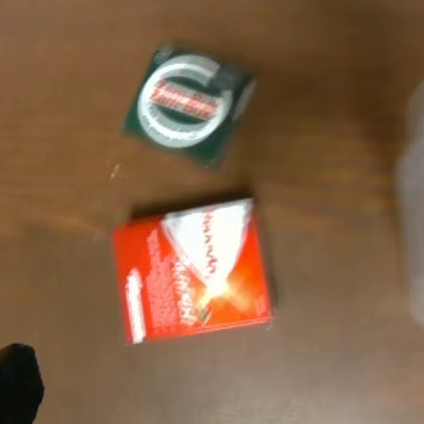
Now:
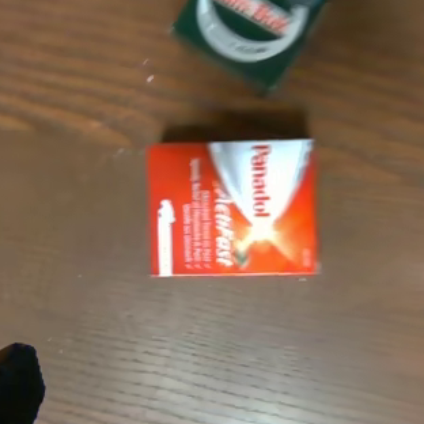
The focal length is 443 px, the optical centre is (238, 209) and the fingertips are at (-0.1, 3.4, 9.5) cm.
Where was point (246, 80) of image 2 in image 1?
[191, 161]
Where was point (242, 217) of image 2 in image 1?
[197, 280]
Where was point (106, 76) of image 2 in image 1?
[78, 179]
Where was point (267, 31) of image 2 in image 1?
[197, 119]
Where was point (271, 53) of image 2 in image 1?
[203, 136]
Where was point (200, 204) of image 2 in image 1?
[160, 273]
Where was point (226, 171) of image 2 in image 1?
[179, 241]
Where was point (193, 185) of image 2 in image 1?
[152, 258]
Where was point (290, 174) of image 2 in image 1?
[236, 234]
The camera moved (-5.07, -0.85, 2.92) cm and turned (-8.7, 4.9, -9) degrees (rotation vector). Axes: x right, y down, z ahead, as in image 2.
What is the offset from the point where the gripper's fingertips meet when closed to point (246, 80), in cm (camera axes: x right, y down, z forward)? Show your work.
Match in image 1: (191, 161)
Lens distortion: small
With the camera's turn undone = (191, 161) rotated by (8.7, -4.9, 9) degrees = (164, 80)
Parallax in x = 164 - 246 = -82 px
Pixels from centre = 164 - 238 = -74 px
Depth = (focal length * move right - pixels from centre * move ahead) / parallax = (443 * (-5.07) - (-74) * 2.92) / (-82) = (-2246.01 - (-216.08)) / (-82) = -2029.93 / (-82) = 24.8 cm
Right of the camera = (x - centre x) * depth / focal length = (246 - 238) * 24.8 / 443 = 0.4 cm
Down from the camera = (y - centre y) * depth / focal length = (80 - 209) * 24.8 / 443 = -7.2 cm
From the fingertips = (right, down, depth) - fingertips = (0.4, -7.2, 24.8) - (-0.1, 3.4, 9.5) = (0.5, -10.6, 15.3) cm
If I closed now, would that point be between the fingertips? no
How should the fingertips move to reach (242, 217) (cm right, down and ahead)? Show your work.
Match in image 1: (197, 280)
Lens distortion: small
With the camera's turn undone = (197, 280) rotated by (8.7, -4.9, 9) degrees = (154, 203)
Parallax in x = 154 - 242 = -88 px
Pixels from centre = 154 - 238 = -84 px
Depth = (focal length * move right - pixels from centre * move ahead) / parallax = (443 * (-5.07) - (-84) * 2.92) / (-88) = (-2246.01 - (-245.28)) / (-88) = -2000.73 / (-88) = 22.7 cm
Right of the camera = (x - centre x) * depth / focal length = (242 - 238) * 22.7 / 443 = 0.2 cm
Down from the camera = (y - centre y) * depth / focal length = (217 - 209) * 22.7 / 443 = 0.4 cm
From the fingertips = (right, down, depth) - fingertips = (0.2, 0.4, 22.7) - (-0.1, 3.4, 9.5) = (0.3, -3.0, 13.2) cm
If I closed now, would that point be between the fingertips? no
